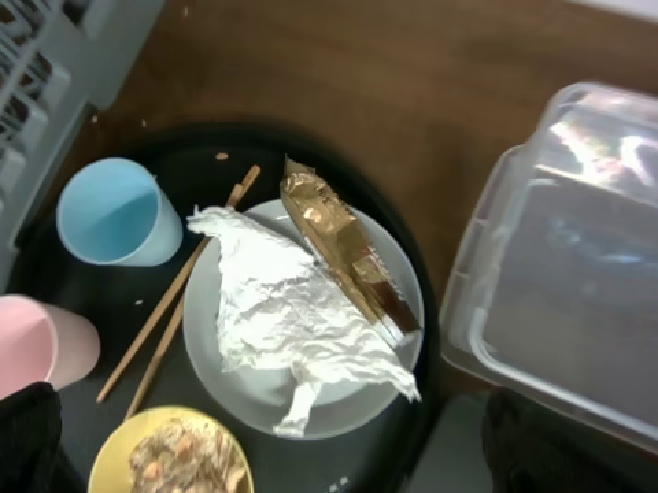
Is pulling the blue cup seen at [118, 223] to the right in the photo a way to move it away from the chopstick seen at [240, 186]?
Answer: no
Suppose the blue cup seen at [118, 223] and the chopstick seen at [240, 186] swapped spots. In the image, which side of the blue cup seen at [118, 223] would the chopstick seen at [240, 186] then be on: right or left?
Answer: left
